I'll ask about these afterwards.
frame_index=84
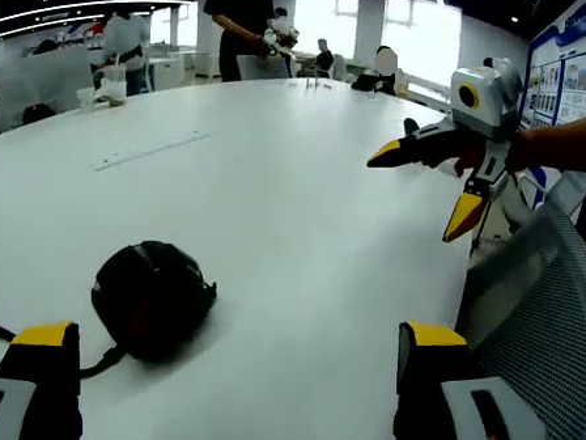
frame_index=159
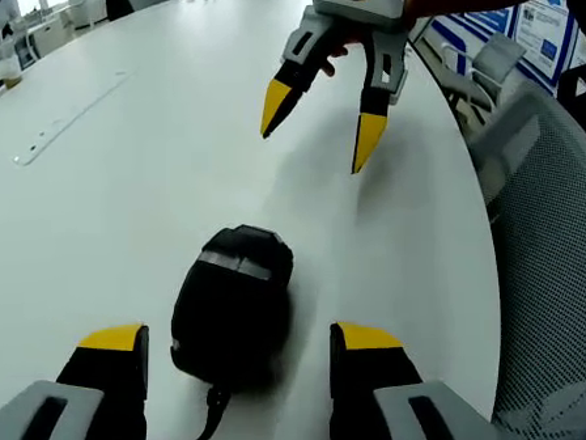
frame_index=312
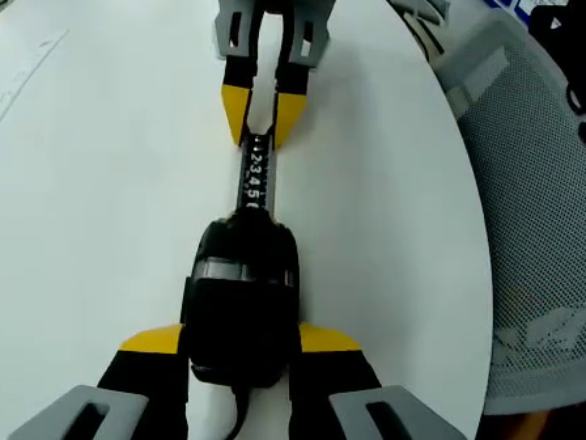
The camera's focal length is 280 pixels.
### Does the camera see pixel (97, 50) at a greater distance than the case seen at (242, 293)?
Yes

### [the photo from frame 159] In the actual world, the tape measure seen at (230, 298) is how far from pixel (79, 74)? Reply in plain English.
Straight-line distance, the tape measure seen at (230, 298) to pixel (79, 74): 66.0 centimetres.

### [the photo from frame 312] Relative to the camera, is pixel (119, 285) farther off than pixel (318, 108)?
No

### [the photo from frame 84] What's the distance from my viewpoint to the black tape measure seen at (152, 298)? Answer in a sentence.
The estimated depth of the black tape measure seen at (152, 298) from the camera is 16.2 centimetres.

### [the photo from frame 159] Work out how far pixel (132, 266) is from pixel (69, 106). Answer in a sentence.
The real-world distance between pixel (132, 266) and pixel (69, 106) is approximately 37.2 centimetres.

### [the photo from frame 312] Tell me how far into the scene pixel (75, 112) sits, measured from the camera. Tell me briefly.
Pixel (75, 112) has a depth from the camera of 20.9 centimetres.

